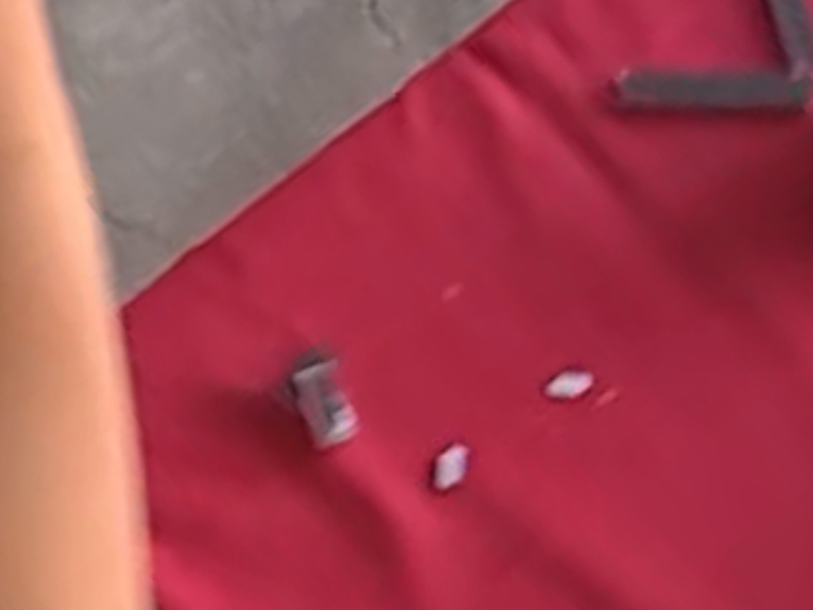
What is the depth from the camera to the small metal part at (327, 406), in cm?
67.3
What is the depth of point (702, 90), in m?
0.73
